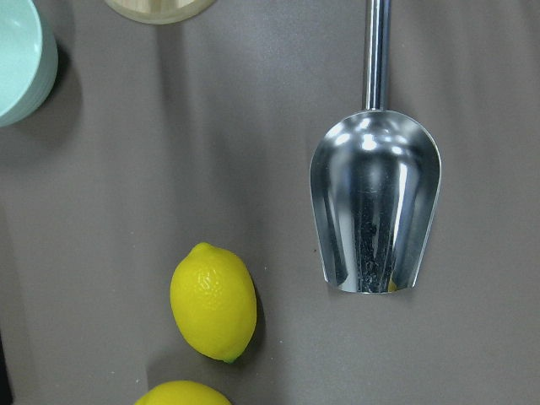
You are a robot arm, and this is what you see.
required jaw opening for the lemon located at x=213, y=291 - 69 millimetres
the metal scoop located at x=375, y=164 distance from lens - 291 millimetres
